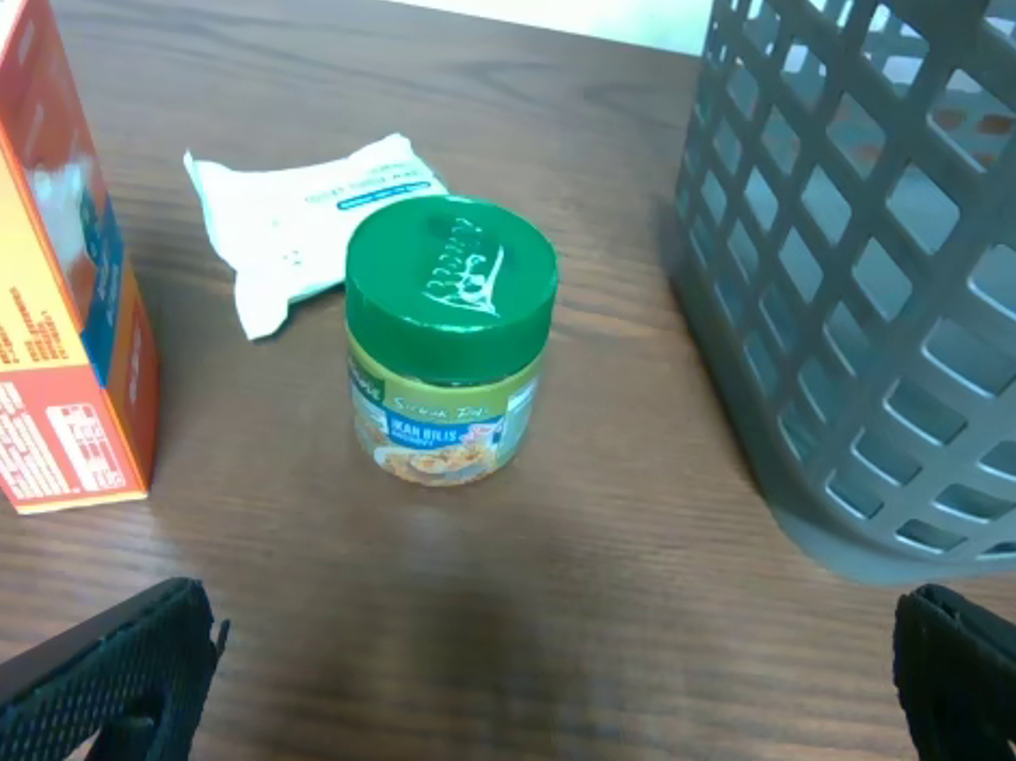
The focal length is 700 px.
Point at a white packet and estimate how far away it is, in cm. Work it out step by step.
Position in the image: (310, 199)
Edges: (215, 249), (430, 170)
Apparent size = sqrt((430 - 215)^2 + (249 - 170)^2) = 229 px
Physical size ≈ 10.2 cm
Depth = focal length * physical size / apparent size = 700 * 10.2 / 229 = 31.2 cm
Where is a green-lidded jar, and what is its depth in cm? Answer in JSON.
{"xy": [450, 338], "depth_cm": 19.8}
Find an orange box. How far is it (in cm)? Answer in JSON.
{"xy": [7, 264], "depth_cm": 16.1}
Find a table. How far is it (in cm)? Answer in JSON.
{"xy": [550, 675], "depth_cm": 21.8}
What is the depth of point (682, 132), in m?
0.475
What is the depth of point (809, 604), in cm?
24.9
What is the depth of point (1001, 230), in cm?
14.3
